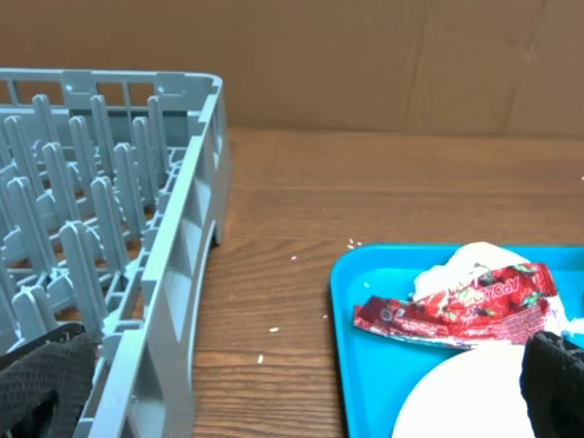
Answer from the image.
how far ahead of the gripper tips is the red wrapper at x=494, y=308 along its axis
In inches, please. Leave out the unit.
6.4
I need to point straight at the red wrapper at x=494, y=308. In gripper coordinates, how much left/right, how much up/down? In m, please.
0.123 to the right and 0.130 down
